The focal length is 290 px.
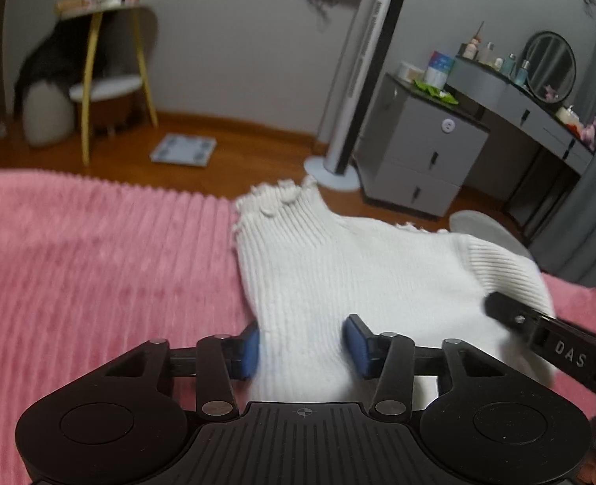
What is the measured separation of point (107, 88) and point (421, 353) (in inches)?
58.03

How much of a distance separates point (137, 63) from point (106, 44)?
0.786 ft

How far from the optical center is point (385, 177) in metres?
1.14

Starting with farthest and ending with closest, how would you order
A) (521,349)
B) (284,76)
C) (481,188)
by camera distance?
(481,188)
(284,76)
(521,349)

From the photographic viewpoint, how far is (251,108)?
1.40 meters

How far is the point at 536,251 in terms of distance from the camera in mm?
1301

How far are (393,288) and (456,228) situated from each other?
1.34m

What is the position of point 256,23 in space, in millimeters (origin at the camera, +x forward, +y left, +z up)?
(1099, 198, 1025)

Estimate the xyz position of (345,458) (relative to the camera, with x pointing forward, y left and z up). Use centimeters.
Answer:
(4.5, -0.9, -4.1)

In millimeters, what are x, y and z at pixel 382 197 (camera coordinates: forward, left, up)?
(1208, -353, 189)

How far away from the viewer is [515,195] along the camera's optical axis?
1535 millimetres

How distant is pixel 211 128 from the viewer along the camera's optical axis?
143.0 cm

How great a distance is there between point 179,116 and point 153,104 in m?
0.17

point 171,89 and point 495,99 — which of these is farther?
point 171,89

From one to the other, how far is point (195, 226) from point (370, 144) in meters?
1.15

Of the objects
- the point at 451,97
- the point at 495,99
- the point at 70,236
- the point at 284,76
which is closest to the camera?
the point at 70,236

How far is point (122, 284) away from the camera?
0.17 m

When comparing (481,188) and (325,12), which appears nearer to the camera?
(325,12)

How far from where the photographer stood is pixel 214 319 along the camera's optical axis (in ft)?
0.58

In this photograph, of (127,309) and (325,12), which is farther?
(325,12)

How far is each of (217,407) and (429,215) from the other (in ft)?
4.54

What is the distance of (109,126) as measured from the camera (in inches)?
46.09

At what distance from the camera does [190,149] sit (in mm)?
1231
